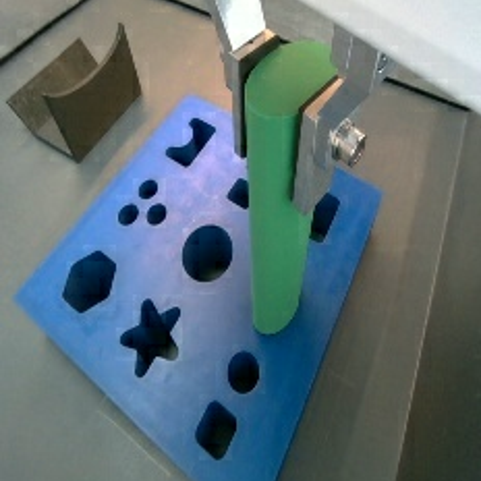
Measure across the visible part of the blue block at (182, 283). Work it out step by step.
Actual size ≈ 23.0 cm
Endpoints: (73, 228), (322, 355)
Size in the image = √((322 − 73)² + (355 − 228)²) = 280 px
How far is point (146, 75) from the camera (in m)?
0.474
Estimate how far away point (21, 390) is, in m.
0.276
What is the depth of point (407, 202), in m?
0.355
